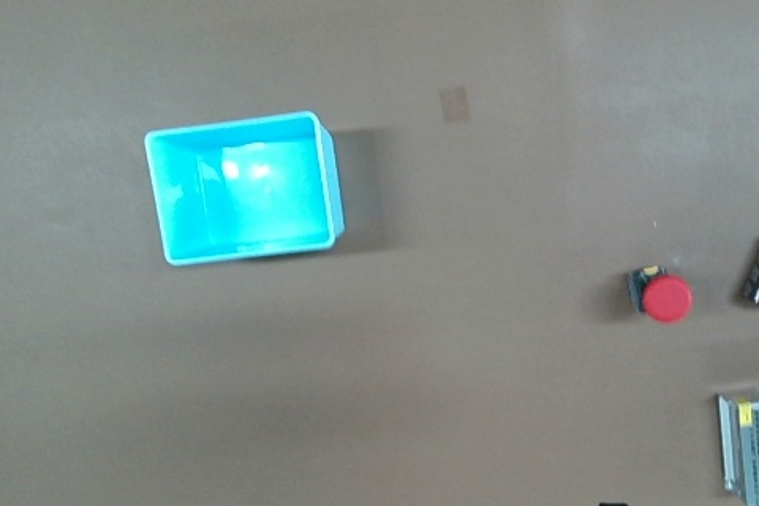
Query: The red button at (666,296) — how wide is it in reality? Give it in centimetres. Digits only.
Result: 4
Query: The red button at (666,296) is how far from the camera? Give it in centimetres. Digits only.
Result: 49
